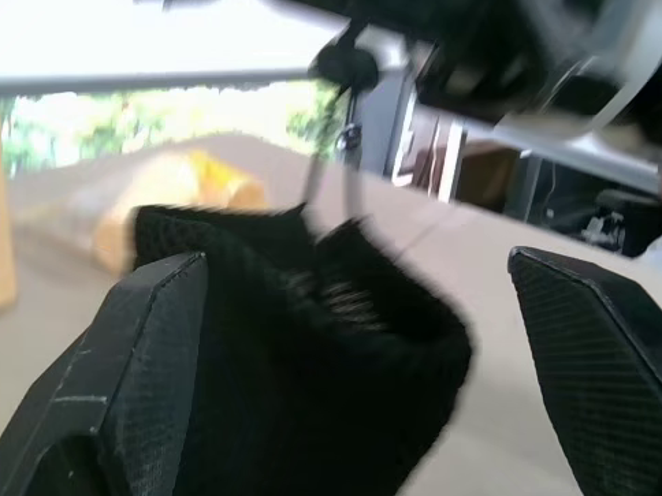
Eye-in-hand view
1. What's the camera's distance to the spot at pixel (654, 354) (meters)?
0.067 m
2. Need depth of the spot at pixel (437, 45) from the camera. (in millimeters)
142 mm
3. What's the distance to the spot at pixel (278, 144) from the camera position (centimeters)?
79.1 cm
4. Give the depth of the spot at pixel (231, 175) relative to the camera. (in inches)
18.4 in
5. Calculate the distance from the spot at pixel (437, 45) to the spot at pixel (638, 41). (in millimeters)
48 mm
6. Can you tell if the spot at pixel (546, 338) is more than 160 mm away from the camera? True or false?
false
